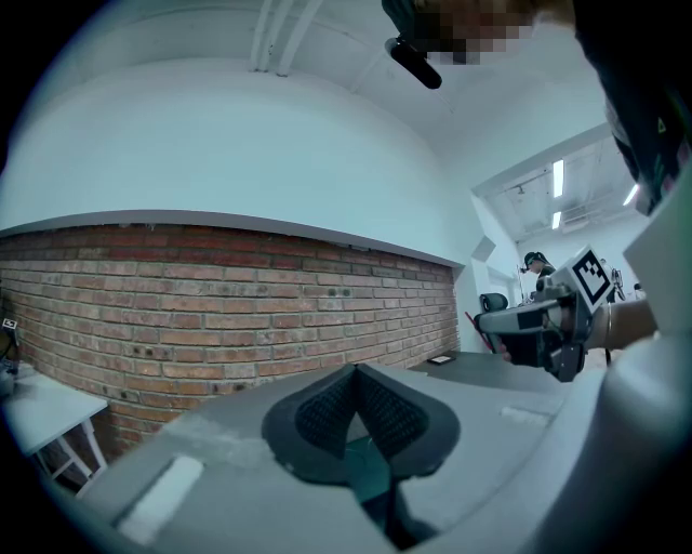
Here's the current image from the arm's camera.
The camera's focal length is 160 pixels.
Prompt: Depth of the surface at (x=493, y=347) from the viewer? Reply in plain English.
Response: I'd say 32.8 inches.

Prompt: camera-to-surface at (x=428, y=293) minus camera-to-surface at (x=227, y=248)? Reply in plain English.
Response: 20.1 inches behind.

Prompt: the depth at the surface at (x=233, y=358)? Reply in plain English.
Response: That's 18.0 inches.

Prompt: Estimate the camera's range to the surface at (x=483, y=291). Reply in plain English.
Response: It's roughly 44.4 inches from the lens.

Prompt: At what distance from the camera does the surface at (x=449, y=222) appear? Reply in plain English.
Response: Depth: 45.1 inches.

